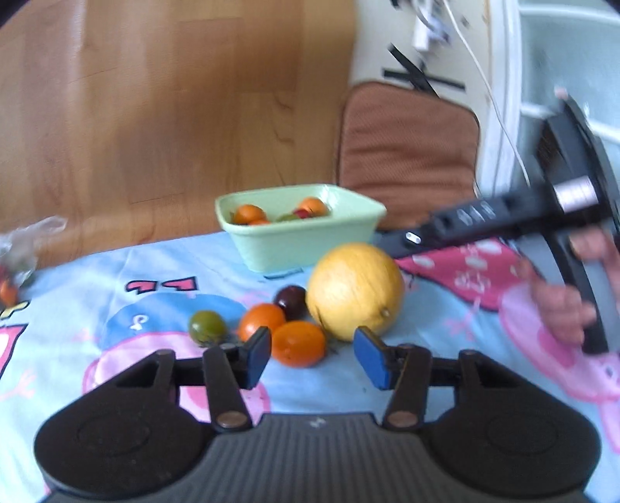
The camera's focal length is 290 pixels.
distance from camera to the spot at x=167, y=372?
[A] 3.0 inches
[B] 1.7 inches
A

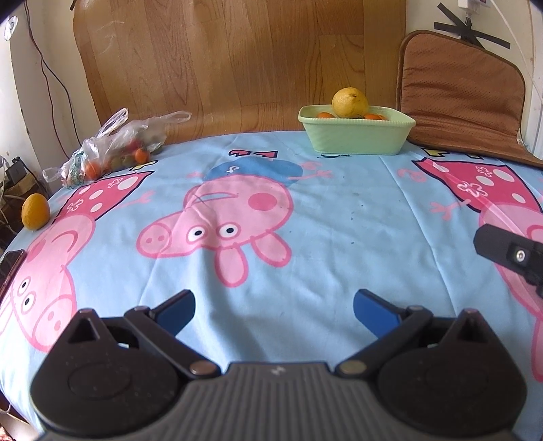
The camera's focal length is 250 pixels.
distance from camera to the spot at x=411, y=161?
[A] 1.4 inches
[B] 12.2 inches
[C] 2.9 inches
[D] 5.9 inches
B

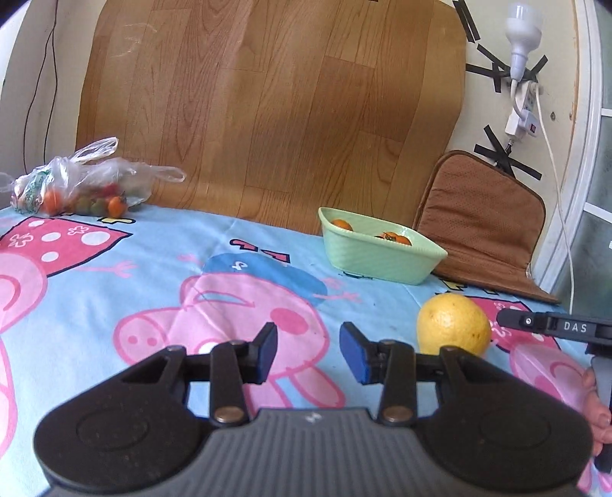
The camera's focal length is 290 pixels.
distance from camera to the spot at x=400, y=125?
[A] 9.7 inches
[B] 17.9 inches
B

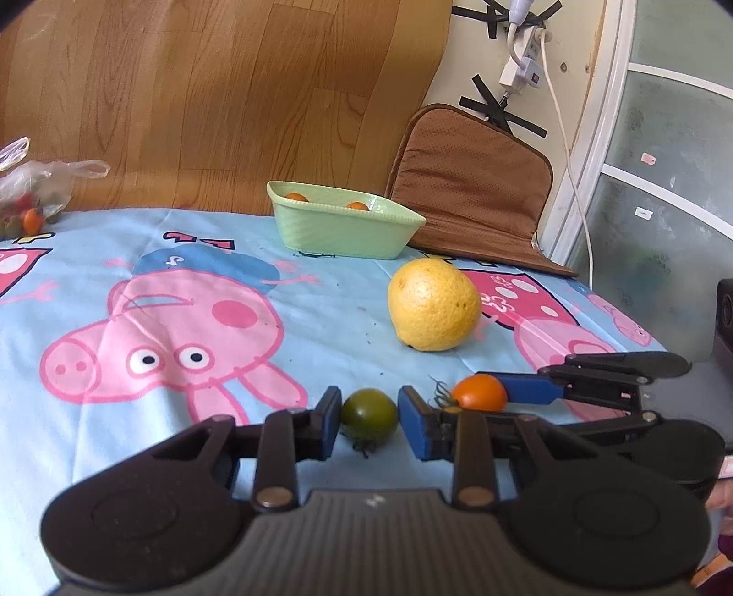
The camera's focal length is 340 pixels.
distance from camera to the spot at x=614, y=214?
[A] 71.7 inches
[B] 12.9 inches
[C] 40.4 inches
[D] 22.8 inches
D

